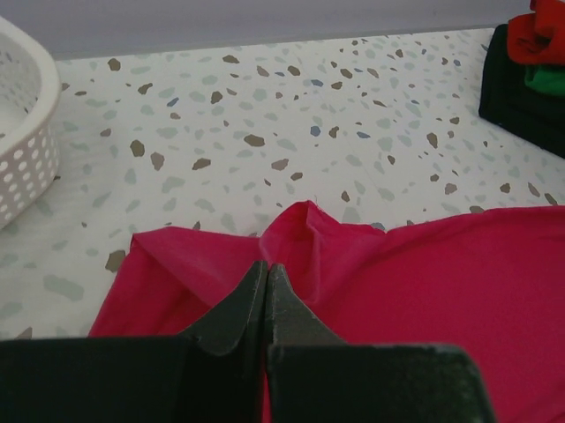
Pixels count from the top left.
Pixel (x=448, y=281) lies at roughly 31.5 centimeters from the camera.
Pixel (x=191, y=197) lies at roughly 30.5 centimeters from the camera.
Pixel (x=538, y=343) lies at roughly 29.9 centimeters from the camera.
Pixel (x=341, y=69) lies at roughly 44.5 centimeters from the camera.
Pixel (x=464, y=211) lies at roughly 36.6 centimeters from the camera.
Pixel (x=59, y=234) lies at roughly 26.5 centimeters from the camera.
